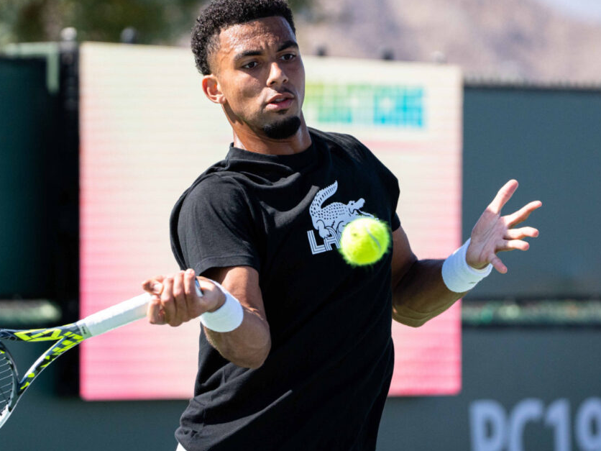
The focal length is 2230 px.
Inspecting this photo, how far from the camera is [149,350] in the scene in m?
11.8

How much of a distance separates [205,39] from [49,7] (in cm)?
3390

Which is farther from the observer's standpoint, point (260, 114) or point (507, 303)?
point (507, 303)

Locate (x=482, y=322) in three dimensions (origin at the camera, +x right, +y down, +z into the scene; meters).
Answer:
(1.09, 0.58, 13.39)

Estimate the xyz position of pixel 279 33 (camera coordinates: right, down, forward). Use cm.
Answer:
(-6, -55, 638)

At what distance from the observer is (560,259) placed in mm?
14010

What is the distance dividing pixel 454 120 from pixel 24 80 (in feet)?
8.34

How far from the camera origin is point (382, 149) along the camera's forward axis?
12.6 m

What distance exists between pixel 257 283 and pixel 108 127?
594 cm

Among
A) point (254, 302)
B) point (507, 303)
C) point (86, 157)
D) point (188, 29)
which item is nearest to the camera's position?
point (254, 302)

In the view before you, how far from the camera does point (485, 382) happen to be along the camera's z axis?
1329 cm

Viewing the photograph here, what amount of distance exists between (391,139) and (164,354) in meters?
1.87

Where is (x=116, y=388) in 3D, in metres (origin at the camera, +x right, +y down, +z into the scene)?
(-0.97, 0.85, 11.72)

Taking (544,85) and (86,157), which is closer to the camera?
(86,157)

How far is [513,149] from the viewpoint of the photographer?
546 inches

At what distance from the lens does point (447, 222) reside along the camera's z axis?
503 inches

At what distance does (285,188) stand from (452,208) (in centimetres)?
669

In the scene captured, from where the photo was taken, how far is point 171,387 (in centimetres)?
1188

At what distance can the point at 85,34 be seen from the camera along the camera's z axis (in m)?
38.4

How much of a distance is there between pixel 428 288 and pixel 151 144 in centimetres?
504

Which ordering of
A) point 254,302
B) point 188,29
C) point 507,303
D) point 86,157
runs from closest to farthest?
point 254,302, point 86,157, point 507,303, point 188,29

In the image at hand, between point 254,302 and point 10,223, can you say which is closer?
point 254,302

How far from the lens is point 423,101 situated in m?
12.8
